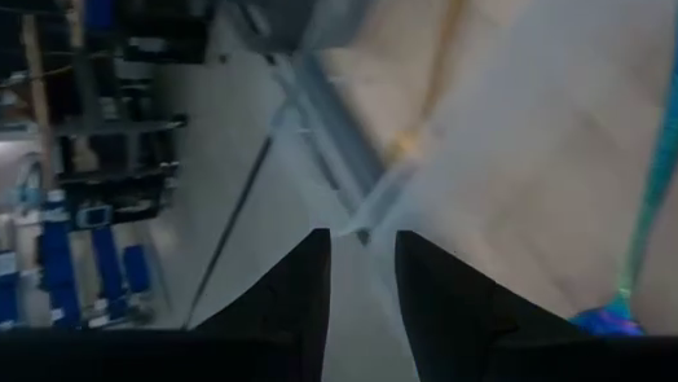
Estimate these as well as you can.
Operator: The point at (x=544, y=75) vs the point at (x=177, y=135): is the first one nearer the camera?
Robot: Yep
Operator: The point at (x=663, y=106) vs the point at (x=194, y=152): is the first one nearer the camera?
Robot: Yep
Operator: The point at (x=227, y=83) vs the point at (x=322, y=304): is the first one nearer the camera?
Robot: Nope
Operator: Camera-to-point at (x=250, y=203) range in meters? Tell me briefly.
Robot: 2.60 m or so.
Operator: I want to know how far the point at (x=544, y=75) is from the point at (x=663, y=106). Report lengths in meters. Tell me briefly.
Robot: 0.06 m
